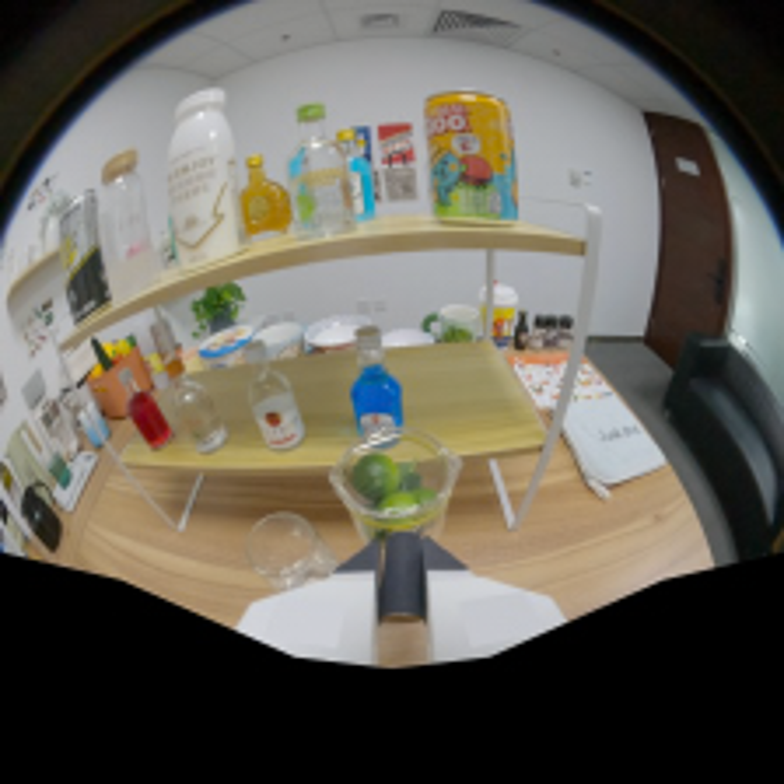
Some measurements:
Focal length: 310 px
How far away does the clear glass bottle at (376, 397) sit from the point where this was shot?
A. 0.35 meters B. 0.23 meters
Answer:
B
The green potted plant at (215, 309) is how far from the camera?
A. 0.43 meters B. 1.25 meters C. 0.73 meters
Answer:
B
